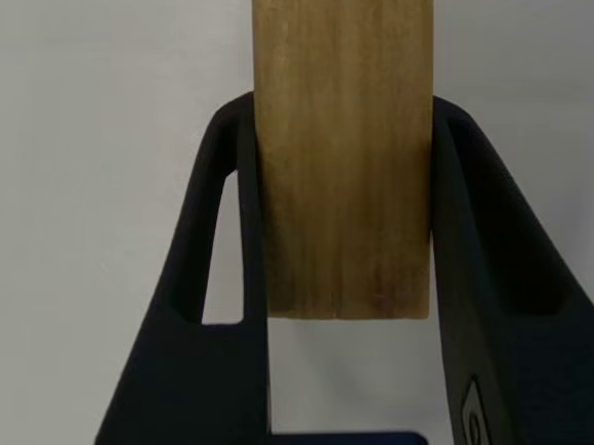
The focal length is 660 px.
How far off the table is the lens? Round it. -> 0.15 metres
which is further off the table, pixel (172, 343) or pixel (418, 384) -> Pixel (172, 343)
